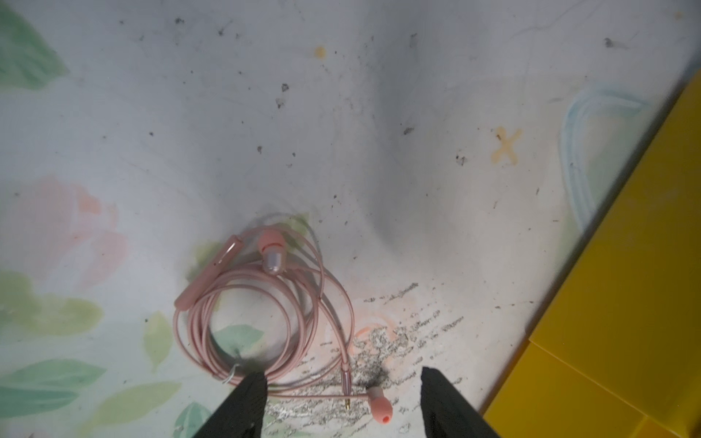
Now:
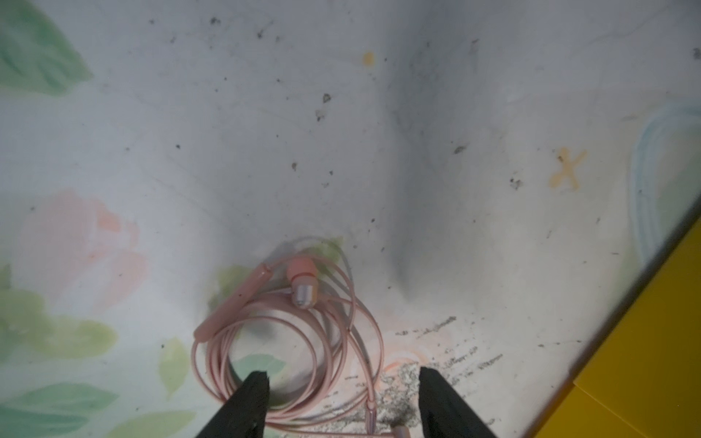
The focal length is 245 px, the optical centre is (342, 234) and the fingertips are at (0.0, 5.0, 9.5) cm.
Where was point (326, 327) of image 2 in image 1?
[299, 296]
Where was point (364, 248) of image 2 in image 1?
[329, 222]
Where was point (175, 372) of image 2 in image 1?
[159, 344]
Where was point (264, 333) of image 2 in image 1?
[241, 304]
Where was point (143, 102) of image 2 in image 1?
[116, 94]
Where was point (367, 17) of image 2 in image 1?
[317, 15]
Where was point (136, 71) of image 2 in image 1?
[109, 66]
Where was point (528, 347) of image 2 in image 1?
[486, 309]
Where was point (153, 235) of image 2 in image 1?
[131, 215]
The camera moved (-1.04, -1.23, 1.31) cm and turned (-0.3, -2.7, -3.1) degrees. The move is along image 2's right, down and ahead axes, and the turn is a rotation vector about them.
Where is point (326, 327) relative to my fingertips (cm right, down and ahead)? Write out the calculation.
Same point in image 1: (299, 296)
Lens distortion: small
Without the rotation = (299, 296) rotated by (0.3, 2.7, 3.1) degrees = (308, 292)
Shift in y = 292 - 327 = -35 px
Pixels from centre = 292 - 234 = 58 px
Depth = (focal length * move down - pixels from centre * move ahead) / shift = (245 * (-1.23) - 58 * 1.31) / (-35) = (-301.35 - 75.98) / (-35) = -377.33 / (-35) = 10.8 cm
Right of the camera: about -0.7 cm
Down from the camera: about 3.8 cm
Offset = (right, down, depth) - fingertips = (-0.7, 3.8, 10.8) - (0.0, 5.0, 9.5) = (-0.7, -1.2, 1.3) cm
Between the fingers? no
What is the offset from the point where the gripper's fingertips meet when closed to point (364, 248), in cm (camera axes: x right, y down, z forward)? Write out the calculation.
Same point in image 1: (329, 222)
Lens distortion: small, but non-square pixels can throw off triangulation
Estimated depth: about 11.1 cm
Right of the camera = (x - centre x) * depth / focal length = (364 - 342) * 11.1 / 245 = 1.0 cm
Down from the camera = (y - centre y) * depth / focal length = (248 - 234) * 11.1 / 245 = 0.6 cm
Offset = (right, down, depth) - fingertips = (1.0, 0.6, 11.1) - (0.0, 5.0, 9.5) = (1.0, -4.4, 1.6) cm
Between the fingers? no
